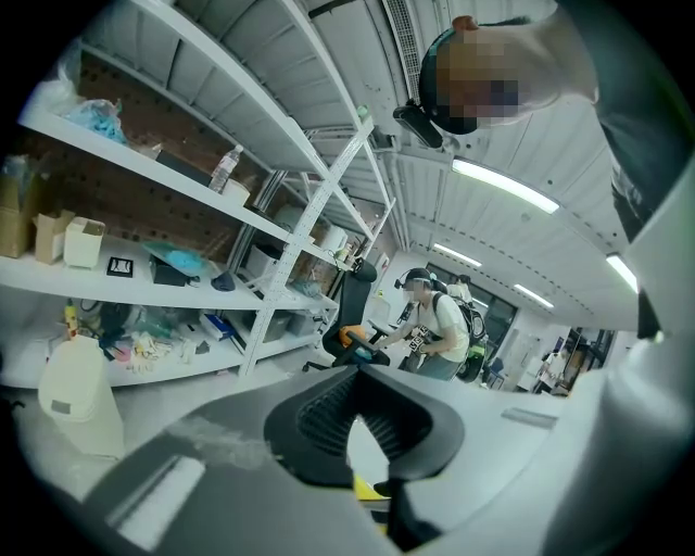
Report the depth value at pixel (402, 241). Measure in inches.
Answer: Roughly 173.7 inches from the viewpoint.
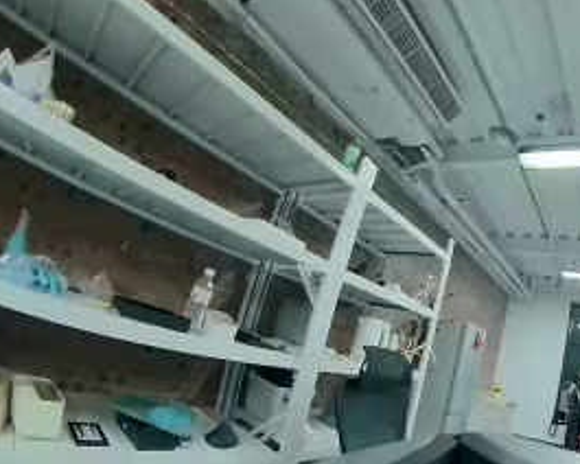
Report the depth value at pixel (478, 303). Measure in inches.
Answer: Roughly 147.5 inches from the viewpoint.
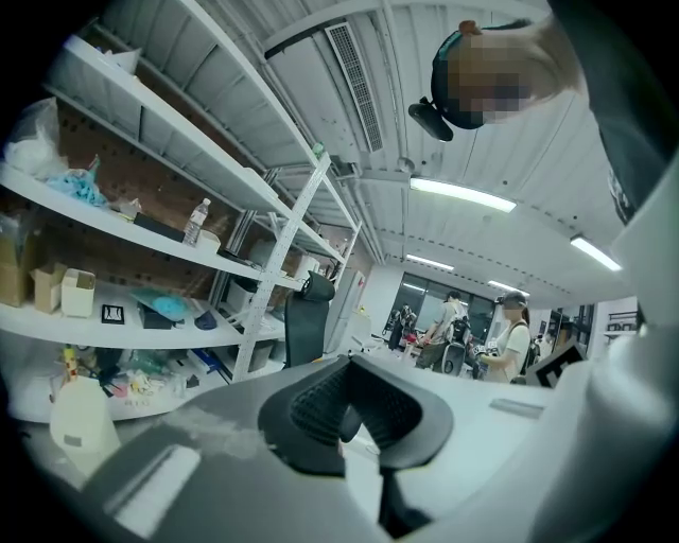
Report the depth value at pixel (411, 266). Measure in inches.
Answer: Roughly 194.6 inches from the viewpoint.
